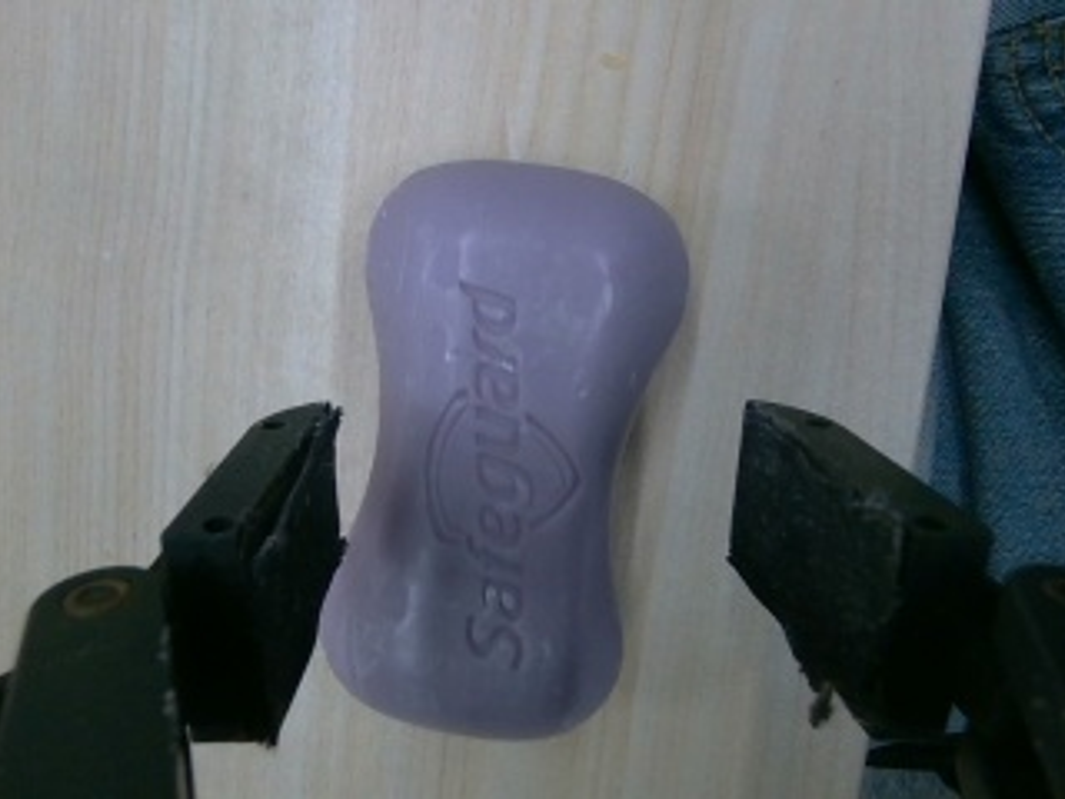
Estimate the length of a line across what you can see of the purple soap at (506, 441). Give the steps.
Actual size ≈ 9.0 cm
Edges: (470, 734), (540, 169)
Size in pixels = √((540 − 470)² + (734 − 169)²) = 569 px
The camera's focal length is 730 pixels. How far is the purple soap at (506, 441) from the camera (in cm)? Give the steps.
Distance = focal length × actual size / size in pixels = 730 × 9.0 / 569 = 11.5 cm
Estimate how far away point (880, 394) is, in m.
0.132
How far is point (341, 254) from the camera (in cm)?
13.7
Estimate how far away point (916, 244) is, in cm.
12.9
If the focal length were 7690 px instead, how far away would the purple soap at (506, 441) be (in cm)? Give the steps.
Distance = focal length × actual size / size in pixels = 7690 × 9.0 / 569 = 121.6 cm
